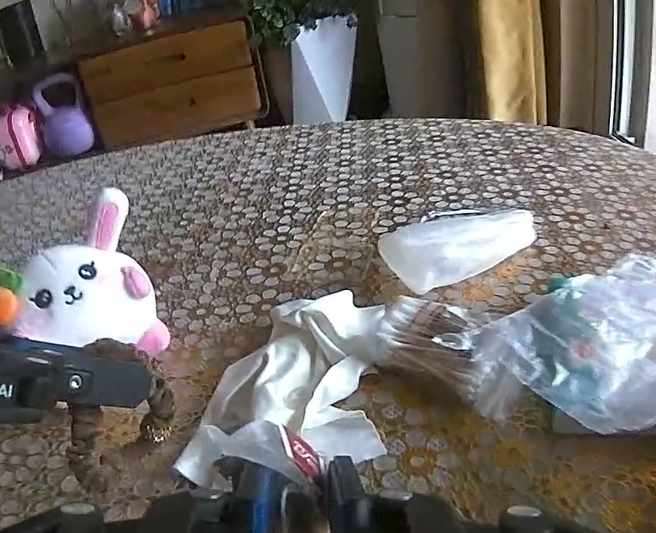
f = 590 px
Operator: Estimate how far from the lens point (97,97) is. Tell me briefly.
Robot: Depth: 163 cm.
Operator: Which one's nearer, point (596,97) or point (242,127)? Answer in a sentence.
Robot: Point (596,97) is nearer the lens.
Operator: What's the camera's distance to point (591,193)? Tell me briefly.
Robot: Roughly 50 cm.
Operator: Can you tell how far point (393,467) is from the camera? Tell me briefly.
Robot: Close to 29 cm.
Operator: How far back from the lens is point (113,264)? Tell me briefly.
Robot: Depth: 36 cm.
